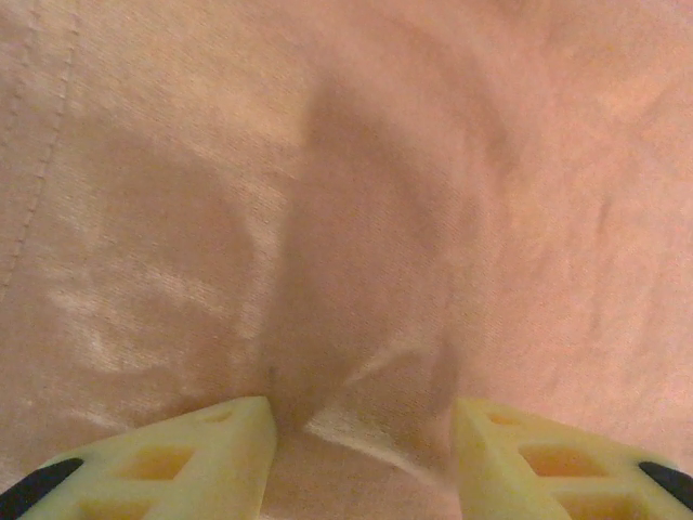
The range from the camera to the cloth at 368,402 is 10 cm.
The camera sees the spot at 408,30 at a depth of 9 cm.
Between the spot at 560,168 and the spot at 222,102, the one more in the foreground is the spot at 222,102.
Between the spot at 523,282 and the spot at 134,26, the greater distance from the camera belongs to the spot at 523,282.
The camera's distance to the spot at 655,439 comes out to 12 cm.
